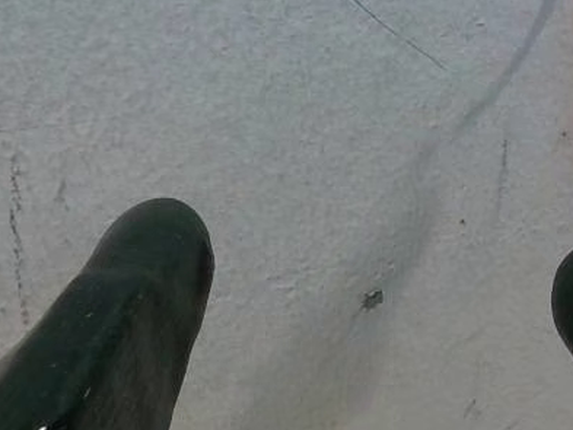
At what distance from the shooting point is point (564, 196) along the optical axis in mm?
212

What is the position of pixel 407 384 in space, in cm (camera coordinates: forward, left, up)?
(22.3, -4.6, -6.4)

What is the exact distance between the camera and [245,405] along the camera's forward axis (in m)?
0.201

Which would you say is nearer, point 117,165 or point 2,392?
point 2,392

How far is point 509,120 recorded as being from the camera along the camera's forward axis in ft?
0.636

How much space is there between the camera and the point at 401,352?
216 mm

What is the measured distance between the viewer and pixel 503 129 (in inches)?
7.65

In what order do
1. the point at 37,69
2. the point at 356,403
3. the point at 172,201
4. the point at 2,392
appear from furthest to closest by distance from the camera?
the point at 356,403
the point at 37,69
the point at 172,201
the point at 2,392

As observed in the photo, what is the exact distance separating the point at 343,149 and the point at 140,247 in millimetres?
105

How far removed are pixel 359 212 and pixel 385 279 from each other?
0.028 meters

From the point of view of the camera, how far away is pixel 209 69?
16.2cm

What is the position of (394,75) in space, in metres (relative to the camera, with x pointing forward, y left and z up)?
(0.179, -0.033, 0.043)

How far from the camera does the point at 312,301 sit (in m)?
0.195

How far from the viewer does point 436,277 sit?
0.208 meters

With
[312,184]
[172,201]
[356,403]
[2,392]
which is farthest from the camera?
[356,403]

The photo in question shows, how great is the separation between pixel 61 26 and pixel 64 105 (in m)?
0.019

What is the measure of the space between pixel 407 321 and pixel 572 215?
76mm

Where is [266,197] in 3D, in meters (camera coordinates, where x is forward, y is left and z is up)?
(0.179, 0.006, 0.005)

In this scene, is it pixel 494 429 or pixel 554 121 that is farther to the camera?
pixel 494 429

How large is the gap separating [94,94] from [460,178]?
0.115 m

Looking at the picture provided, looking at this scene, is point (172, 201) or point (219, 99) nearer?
point (172, 201)

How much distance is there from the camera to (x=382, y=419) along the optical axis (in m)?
0.226

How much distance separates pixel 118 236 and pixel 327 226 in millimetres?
104
